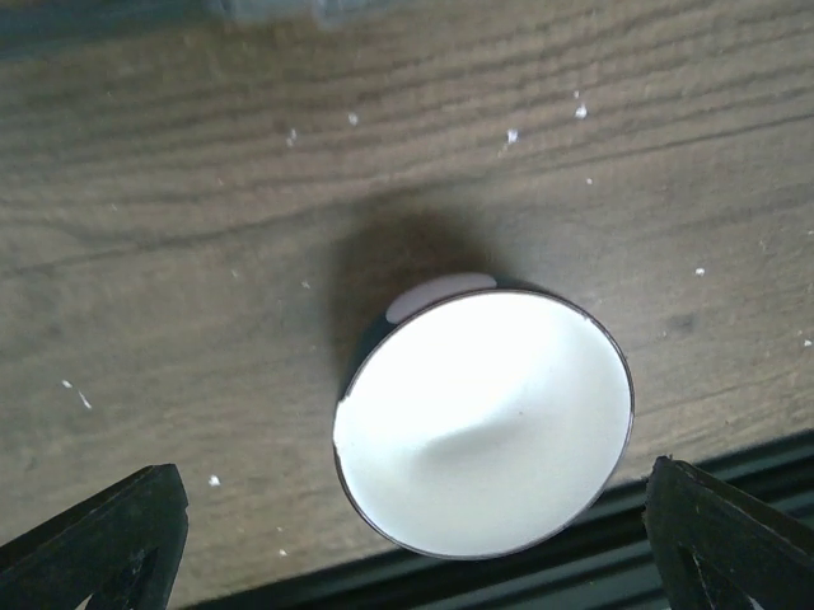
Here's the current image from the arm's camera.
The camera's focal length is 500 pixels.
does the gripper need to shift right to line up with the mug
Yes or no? Yes.
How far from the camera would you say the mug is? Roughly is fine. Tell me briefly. Close to 8 inches.
